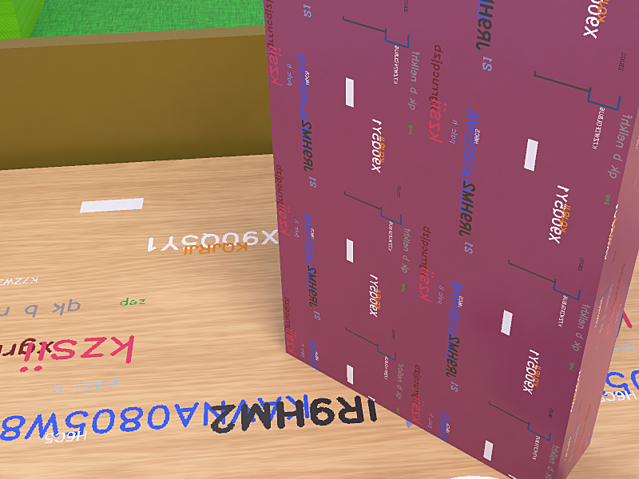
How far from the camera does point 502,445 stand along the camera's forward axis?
0.500 m

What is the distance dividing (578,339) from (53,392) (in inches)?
13.48

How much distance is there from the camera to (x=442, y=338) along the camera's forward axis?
1.603 ft

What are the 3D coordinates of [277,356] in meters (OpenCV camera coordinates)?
(-0.029, 0.080, 0.597)

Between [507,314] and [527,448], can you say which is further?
[527,448]

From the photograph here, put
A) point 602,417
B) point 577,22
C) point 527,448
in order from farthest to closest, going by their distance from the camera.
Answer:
point 602,417
point 527,448
point 577,22

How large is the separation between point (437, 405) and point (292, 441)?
9.2 cm

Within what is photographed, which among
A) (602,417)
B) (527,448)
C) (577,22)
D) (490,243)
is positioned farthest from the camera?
(602,417)

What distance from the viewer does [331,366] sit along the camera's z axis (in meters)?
0.572

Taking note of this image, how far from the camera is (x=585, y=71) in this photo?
352 mm

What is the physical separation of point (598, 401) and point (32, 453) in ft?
1.122

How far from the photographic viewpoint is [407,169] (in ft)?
1.448

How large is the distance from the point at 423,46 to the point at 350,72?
4.9 cm

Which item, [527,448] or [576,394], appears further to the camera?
[527,448]

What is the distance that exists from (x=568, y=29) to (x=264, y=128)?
1.606 ft

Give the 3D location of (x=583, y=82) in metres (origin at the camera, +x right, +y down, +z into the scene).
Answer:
(0.108, -0.064, 0.355)

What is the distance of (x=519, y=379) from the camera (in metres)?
0.465

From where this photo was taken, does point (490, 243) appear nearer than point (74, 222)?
Yes

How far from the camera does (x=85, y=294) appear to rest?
0.654 meters

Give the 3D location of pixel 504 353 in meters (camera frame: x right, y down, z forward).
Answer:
(0.098, 0.061, 0.462)

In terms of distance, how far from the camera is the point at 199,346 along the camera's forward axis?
0.607 metres

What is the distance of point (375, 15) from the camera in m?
0.406

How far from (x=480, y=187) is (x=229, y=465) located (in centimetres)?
23.4
